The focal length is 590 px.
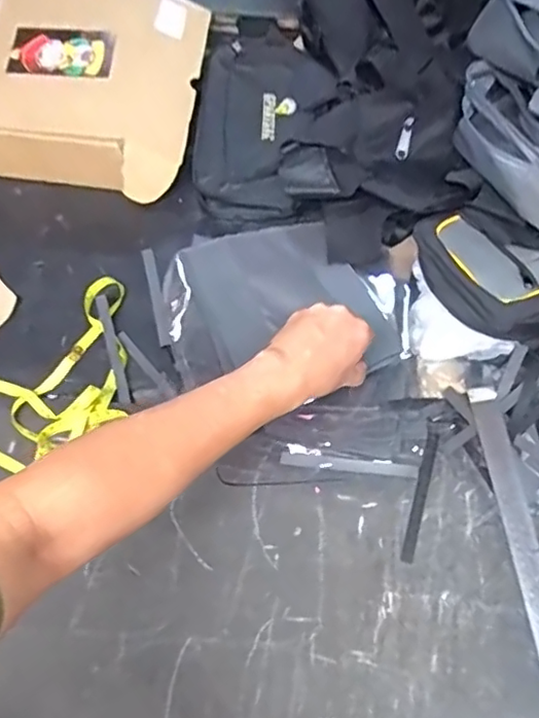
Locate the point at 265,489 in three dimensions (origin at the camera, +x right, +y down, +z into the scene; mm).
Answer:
(-3, 135, 595)

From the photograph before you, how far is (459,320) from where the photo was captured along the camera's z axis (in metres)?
0.636

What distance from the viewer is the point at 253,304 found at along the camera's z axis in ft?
2.245

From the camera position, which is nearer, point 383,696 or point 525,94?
point 383,696

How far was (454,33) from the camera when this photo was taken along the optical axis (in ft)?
2.946

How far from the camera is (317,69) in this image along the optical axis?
882 millimetres

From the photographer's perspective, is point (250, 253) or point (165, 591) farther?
point (250, 253)

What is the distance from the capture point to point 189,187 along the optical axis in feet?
2.656

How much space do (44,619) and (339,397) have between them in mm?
366

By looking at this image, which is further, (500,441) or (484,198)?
(484,198)

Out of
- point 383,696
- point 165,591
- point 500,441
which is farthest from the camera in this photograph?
point 500,441

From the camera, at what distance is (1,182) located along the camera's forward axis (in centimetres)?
85.8

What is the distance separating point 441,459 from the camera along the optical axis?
1.968 ft

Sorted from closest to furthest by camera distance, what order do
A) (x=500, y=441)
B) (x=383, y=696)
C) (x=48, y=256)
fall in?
(x=383, y=696) → (x=500, y=441) → (x=48, y=256)

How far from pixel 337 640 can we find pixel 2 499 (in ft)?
1.047

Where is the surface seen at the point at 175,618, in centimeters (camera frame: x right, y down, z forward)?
(-8.9, 24.7, 53.8)

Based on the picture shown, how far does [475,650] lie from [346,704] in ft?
0.429

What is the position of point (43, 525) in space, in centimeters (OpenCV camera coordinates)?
(-14.0, 10.6, 37.1)

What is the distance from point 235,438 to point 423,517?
0.732 feet

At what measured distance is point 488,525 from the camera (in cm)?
56.2

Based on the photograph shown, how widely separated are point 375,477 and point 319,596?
5.24 inches

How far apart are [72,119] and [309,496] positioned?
53.0cm

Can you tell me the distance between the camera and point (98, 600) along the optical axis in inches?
21.83
